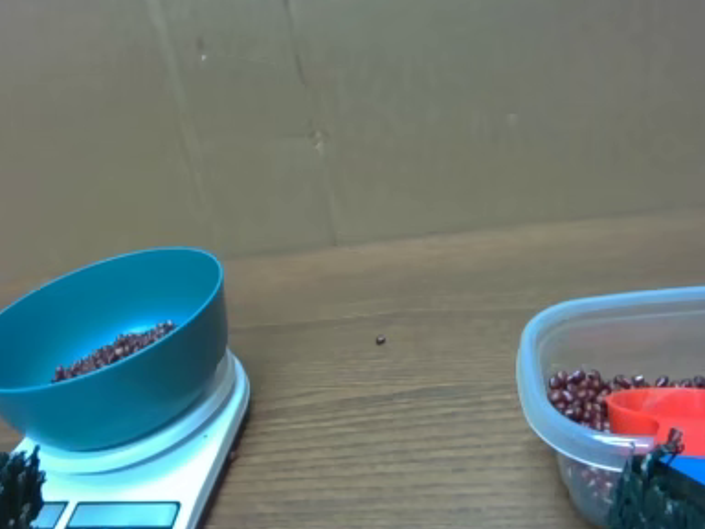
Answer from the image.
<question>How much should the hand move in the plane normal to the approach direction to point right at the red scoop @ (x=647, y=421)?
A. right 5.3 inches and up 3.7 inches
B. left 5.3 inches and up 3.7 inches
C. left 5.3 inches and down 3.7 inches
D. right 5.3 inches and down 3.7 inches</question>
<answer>D.</answer>
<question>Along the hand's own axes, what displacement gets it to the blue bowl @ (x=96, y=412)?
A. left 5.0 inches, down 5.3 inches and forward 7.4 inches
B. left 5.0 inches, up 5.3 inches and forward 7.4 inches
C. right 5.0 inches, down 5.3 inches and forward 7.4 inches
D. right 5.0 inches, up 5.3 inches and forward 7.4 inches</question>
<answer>A.</answer>
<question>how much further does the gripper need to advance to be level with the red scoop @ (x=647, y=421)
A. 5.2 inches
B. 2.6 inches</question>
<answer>A.</answer>
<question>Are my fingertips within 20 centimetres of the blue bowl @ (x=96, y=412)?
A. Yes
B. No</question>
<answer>B.</answer>
